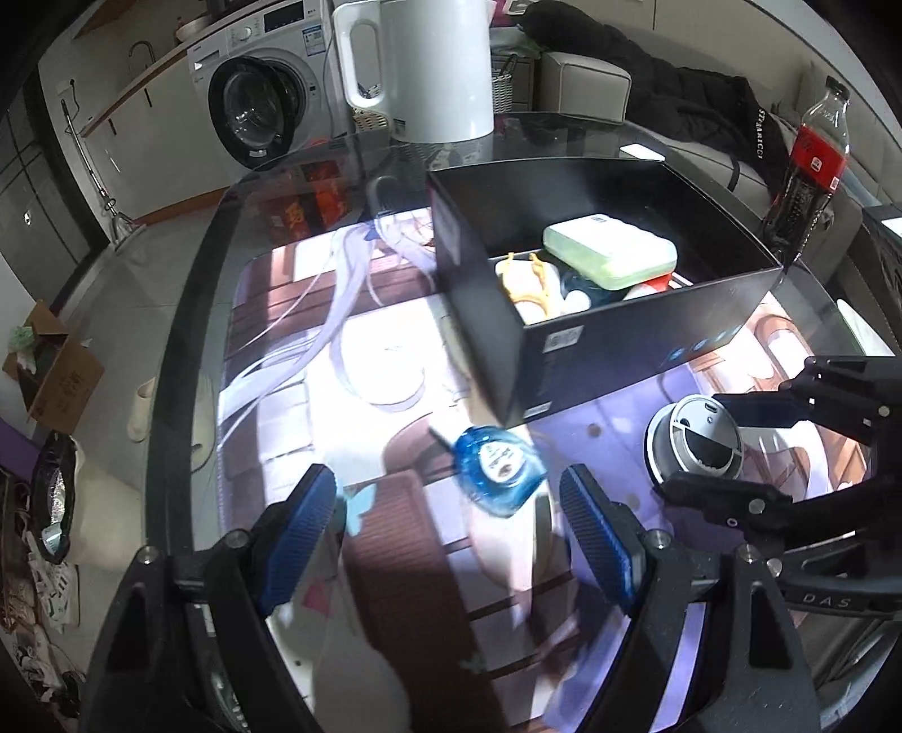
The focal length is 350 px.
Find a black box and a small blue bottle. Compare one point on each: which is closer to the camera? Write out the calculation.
Black box: pixel (490, 210), depth ≈ 18.8 cm
Small blue bottle: pixel (499, 467), depth ≈ 13.2 cm
Depths: 13.2 < 18.8
Answer: small blue bottle
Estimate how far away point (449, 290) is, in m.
0.196
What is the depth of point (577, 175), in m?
0.179
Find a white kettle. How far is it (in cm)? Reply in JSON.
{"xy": [433, 95], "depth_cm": 31.5}
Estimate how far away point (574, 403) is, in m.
0.161
